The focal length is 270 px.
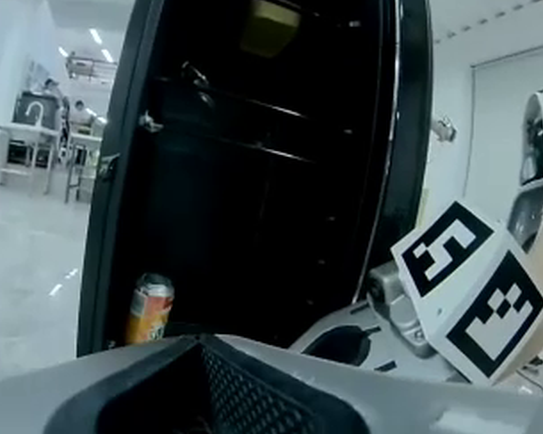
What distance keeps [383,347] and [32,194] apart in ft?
12.232

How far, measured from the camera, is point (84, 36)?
296.5 cm

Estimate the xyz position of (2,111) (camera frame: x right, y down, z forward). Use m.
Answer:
(-3.272, -1.333, 2.105)

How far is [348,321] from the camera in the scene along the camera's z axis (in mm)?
219

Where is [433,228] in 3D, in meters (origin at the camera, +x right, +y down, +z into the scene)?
(0.113, 0.009, 0.183)

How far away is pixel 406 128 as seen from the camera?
37.6cm

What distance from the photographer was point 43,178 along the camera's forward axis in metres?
2.671

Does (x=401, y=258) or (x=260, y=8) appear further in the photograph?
(x=260, y=8)

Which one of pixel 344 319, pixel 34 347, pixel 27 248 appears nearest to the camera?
pixel 344 319

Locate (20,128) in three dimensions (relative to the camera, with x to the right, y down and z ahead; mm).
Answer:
(-2790, -1004, 2079)

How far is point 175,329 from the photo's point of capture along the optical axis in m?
0.483

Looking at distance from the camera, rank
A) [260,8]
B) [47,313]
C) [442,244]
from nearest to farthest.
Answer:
[442,244] < [260,8] < [47,313]

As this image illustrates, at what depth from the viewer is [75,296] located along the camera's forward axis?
0.874m

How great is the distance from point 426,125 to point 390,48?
0.427ft

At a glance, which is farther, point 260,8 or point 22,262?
point 22,262

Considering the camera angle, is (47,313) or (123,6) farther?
(123,6)

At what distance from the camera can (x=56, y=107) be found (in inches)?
109.94

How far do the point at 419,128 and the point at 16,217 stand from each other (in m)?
2.429

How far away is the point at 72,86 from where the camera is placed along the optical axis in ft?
10.163

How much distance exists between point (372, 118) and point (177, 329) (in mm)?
507

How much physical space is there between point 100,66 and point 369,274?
461.5 cm

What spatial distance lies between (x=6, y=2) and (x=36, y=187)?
3.048m

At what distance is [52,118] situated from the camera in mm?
2760
